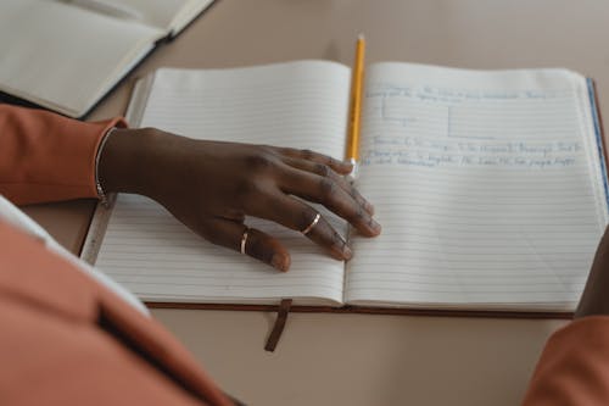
the notebook page @ (235,120) width (centimetres):
15.5
the yellow pencil @ (356,104) width, estimated (centimetres):
0.6
camera-to-yellow pencil @ (356,104) distance (centimetres):
63.2
the bracelet @ (98,168) distance from viewpoint (centimetres):
59.3
